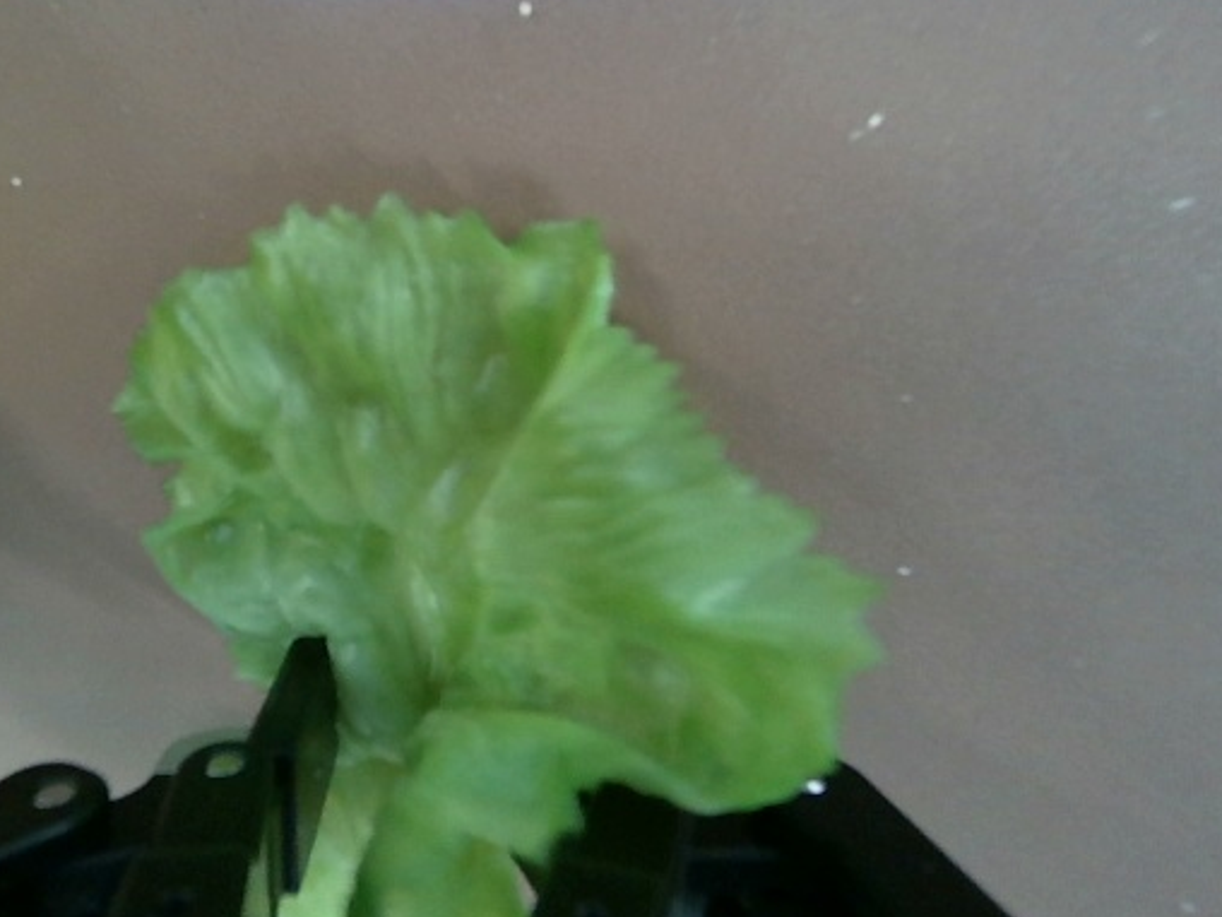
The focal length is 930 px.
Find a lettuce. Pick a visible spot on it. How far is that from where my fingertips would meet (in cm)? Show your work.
Where the fingertips would meet: at (416, 697), depth ≈ 16.4 cm
Lettuce: at (441, 472), depth ≈ 11.8 cm
Ahead = object depth − fingertip depth = 11.8 − 16.4 = -4.6 cm
Right of the fingertips ≈ 0.6 cm
Down from the fingertips ≈ -4.5 cm
Straight-line distance = √(ahead² + right² + down²) = √((-4.6)² + 0.6² + (-4.5)²) = 6.5 cm
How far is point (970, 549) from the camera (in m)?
0.13
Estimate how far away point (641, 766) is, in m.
0.10
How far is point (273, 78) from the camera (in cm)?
12.9
